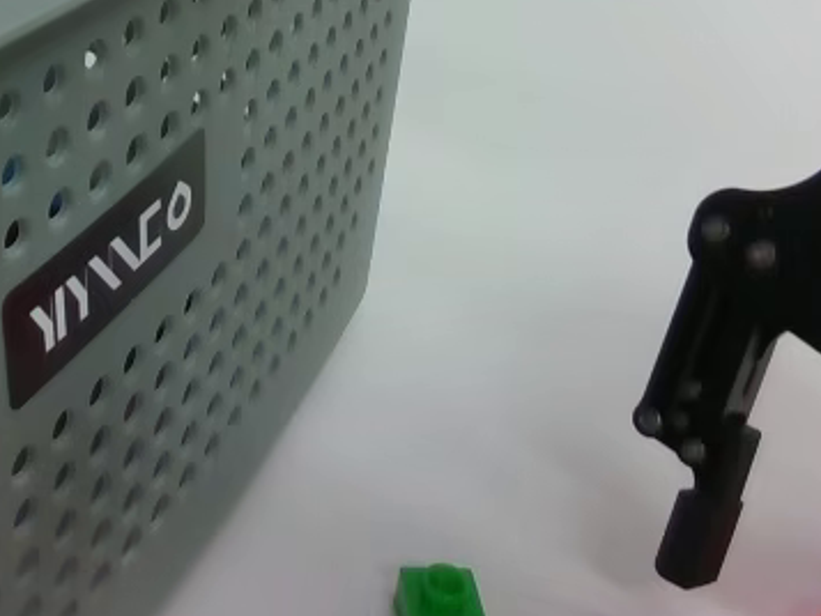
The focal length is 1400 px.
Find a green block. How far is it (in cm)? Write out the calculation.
Position in the image: (444, 610)
Opposite edges: (394, 605), (481, 605)
Apparent size = 481 − 394 = 87 px
True size ≈ 1.8 cm
Depth = focal length × true size / apparent size = 1400 × 1.8 / 87 = 29.0 cm
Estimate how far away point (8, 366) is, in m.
0.204
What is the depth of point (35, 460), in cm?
22.0
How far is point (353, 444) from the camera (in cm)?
34.6
